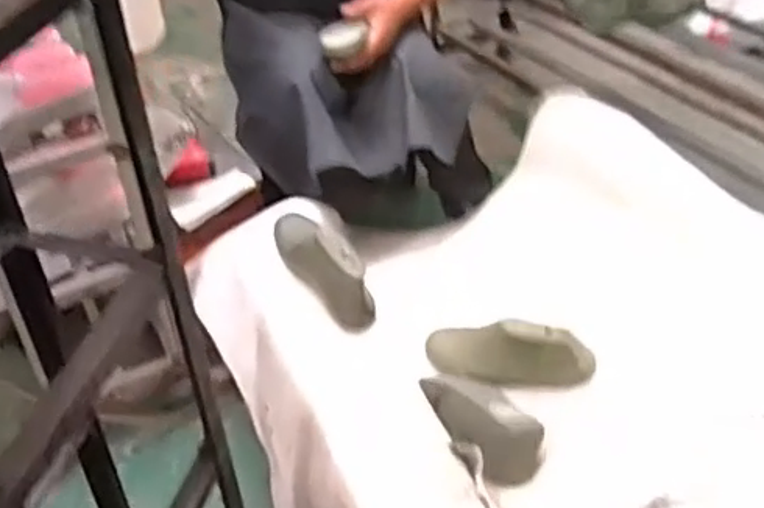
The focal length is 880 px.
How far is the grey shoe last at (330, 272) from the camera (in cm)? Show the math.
Opposite edges: (280, 216), (375, 319)
Actual span ≈ 20.4 cm
Span in the image = √((375 - 280)² + (319 - 216)²) = 140 px
Depth = focal length · actual span / span in the image = 880 · 20.4 / 140 = 128.2 cm
